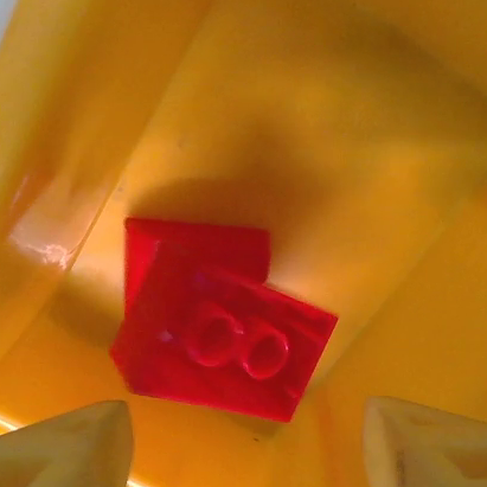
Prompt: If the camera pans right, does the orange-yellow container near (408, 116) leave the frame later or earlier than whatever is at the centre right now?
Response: later

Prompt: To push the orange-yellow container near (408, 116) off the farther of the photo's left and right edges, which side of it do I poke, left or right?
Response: right

